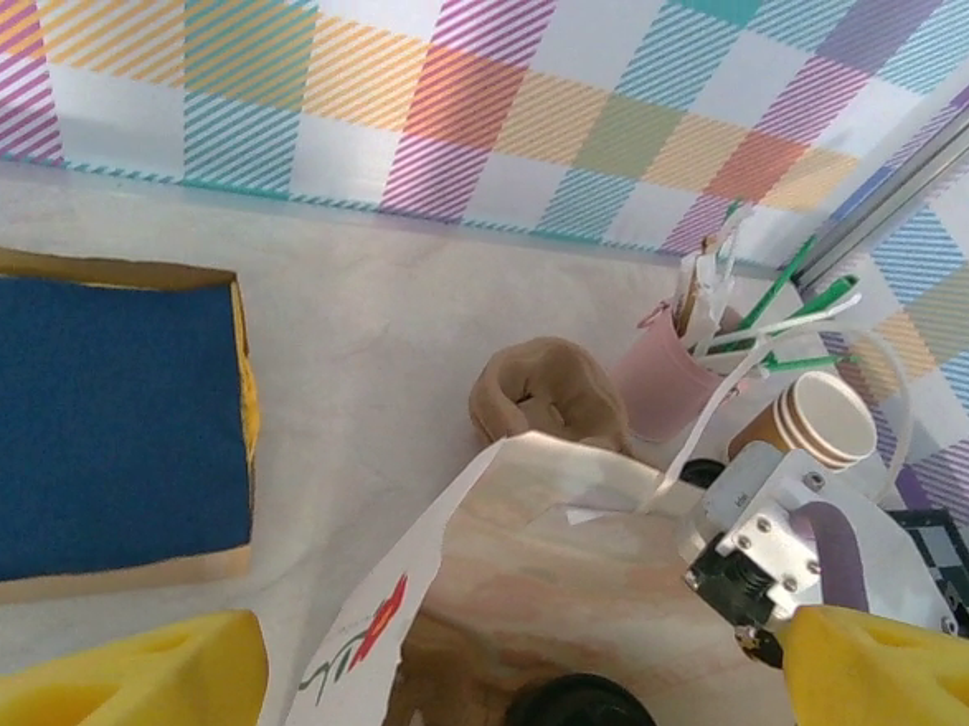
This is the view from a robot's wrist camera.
Query: To look directly at the blue-topped block at 114,429, should a person sharing the camera's viewpoint turn right or left? Return JSON.
Result: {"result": "left"}
Query: Taking the gripper as zero, is the blue-topped block at 114,429's sideways error toward the camera's left or right? Return JSON.
Result: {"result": "left"}
